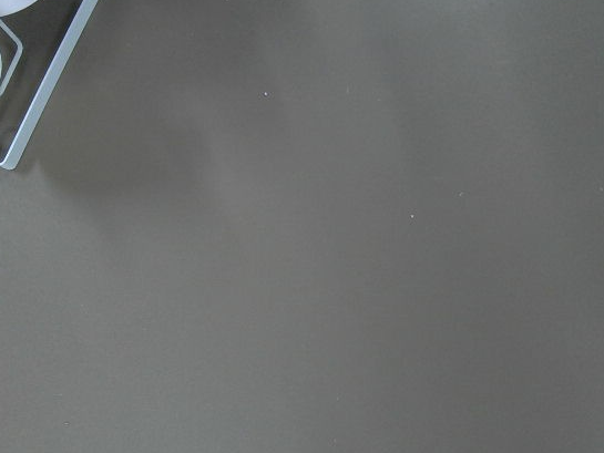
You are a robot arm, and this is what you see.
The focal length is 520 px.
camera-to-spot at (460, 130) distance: 374 mm
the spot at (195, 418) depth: 349 mm
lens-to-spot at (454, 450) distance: 350 mm
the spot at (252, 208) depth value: 365 mm
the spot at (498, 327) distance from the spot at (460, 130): 144 mm
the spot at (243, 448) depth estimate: 347 mm
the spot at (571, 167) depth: 373 mm
